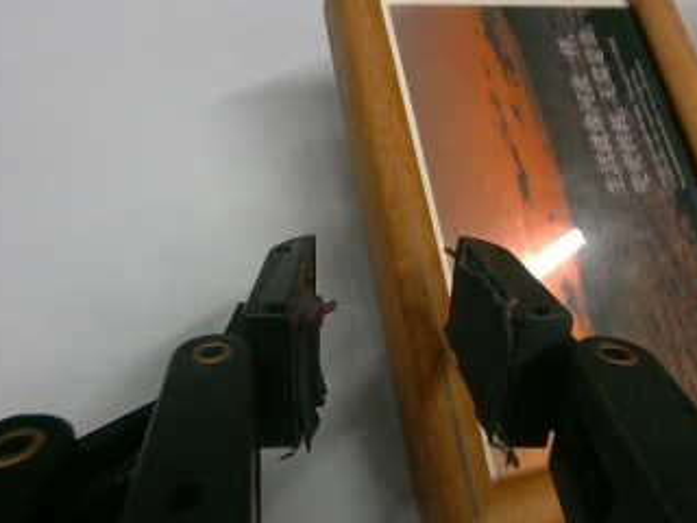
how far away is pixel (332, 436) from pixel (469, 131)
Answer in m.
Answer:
Roughly 0.091 meters in a straight line.
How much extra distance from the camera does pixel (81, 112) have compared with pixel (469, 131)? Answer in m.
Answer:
Close to 0.040 meters.
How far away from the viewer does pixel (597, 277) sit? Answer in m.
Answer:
Pixel (597, 277) sits about 0.126 meters away.
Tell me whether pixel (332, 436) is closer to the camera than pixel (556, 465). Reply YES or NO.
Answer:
NO
